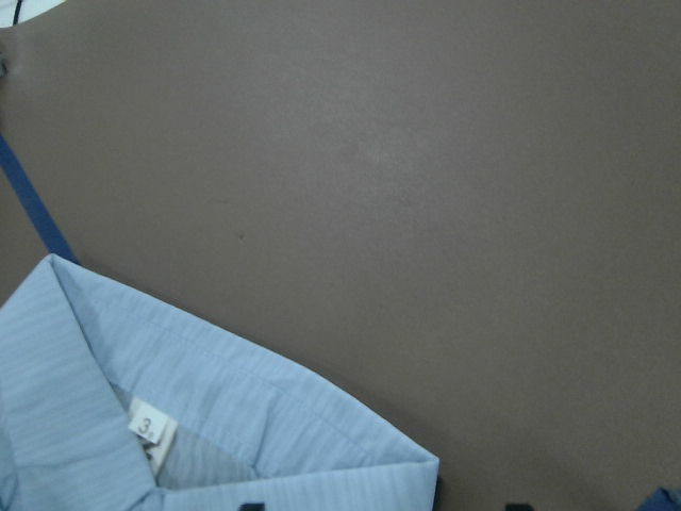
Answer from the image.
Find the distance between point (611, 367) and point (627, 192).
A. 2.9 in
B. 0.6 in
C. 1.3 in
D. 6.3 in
A
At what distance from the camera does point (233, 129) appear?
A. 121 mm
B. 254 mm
B
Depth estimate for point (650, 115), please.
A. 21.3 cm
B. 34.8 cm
A
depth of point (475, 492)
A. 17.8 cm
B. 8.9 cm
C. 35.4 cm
A
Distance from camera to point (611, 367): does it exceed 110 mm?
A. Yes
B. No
A
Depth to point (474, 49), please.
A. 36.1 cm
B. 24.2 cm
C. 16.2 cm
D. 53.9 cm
B
